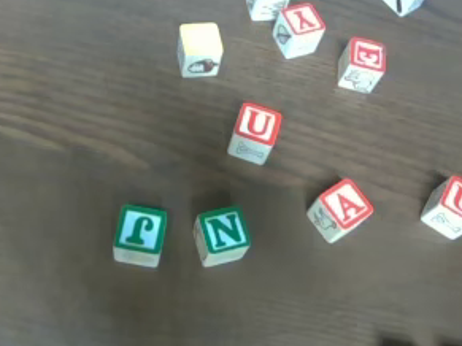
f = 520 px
What's the yellow-topped cube @ (199, 46)'s width? about 34 mm
Do you know how wide the green-faced cube @ (138, 238) is? about 29 mm
So how far away from us is the green-faced cube @ (138, 238) in this picture? about 326 mm
camera to the yellow-topped cube @ (199, 46) distance pls about 400 mm
